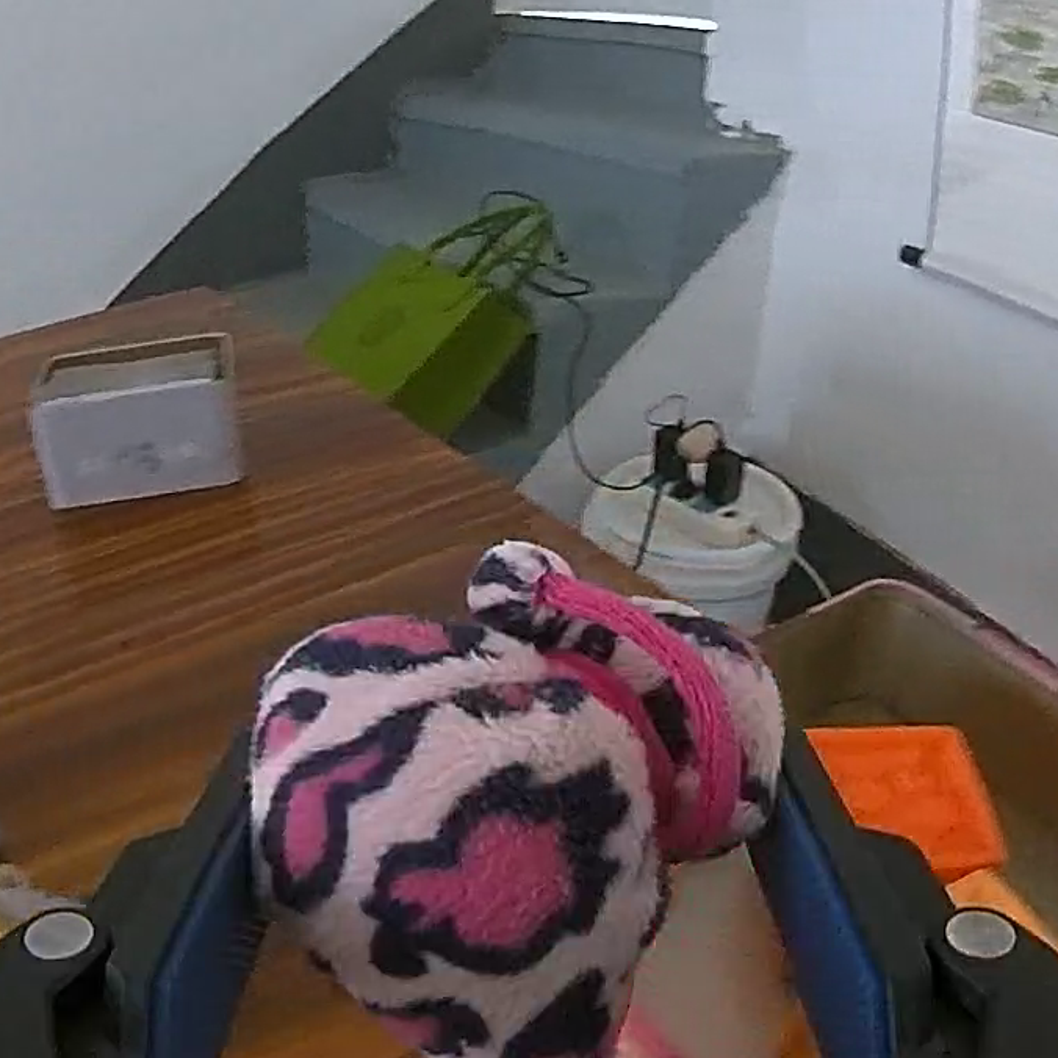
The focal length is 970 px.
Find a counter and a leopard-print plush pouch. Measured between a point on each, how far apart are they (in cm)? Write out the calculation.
Counter: pixel (132, 586), depth ≈ 41.5 cm
Leopard-print plush pouch: pixel (487, 803), depth ≈ 8.6 cm
Gap in the image plane ≈ 17.4 cm
Depth gap = 41.5 - 8.6 = 32.9 cm
Total distance = √(gap in the image plane² + depth gap²) = √(17.4² + 32.9²) = 37.2 cm
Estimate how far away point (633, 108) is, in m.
1.66
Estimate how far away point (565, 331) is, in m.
1.30
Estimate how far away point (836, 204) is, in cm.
128.6
